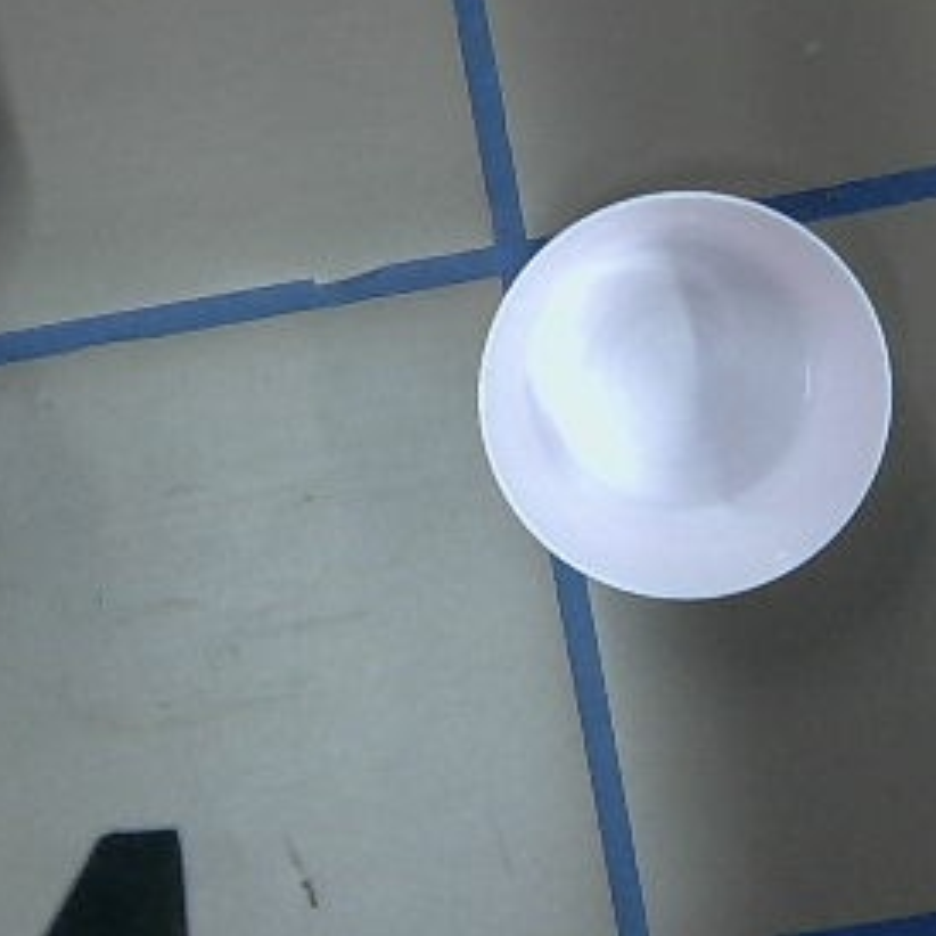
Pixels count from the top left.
The pale pink-white bowl at column 688, row 387 is approximately 4.8 inches in width.
